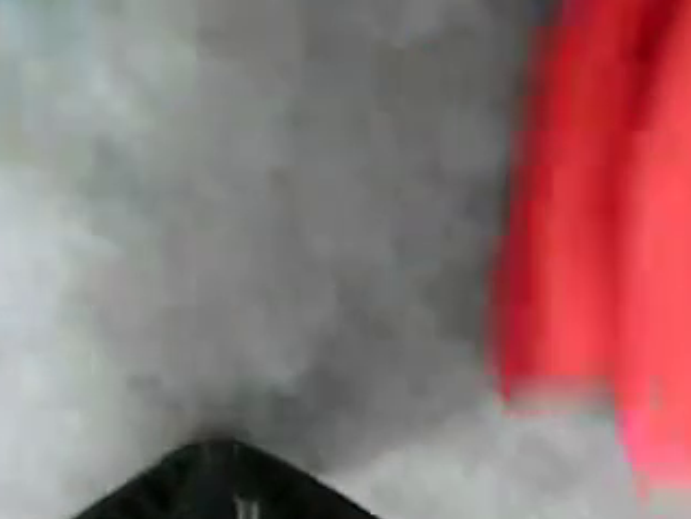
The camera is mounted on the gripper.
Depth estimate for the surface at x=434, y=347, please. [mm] ~126 mm.
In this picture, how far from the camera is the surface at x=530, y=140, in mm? ~107 mm.
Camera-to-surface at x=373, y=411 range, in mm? ~132 mm.
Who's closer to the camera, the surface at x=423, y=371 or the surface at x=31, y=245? The surface at x=31, y=245.
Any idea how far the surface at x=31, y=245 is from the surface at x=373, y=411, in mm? ~52 mm.
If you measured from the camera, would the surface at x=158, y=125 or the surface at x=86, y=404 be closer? The surface at x=158, y=125.
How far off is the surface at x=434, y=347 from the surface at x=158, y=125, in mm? ~48 mm.
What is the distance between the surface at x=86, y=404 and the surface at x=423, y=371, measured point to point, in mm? ~43 mm.
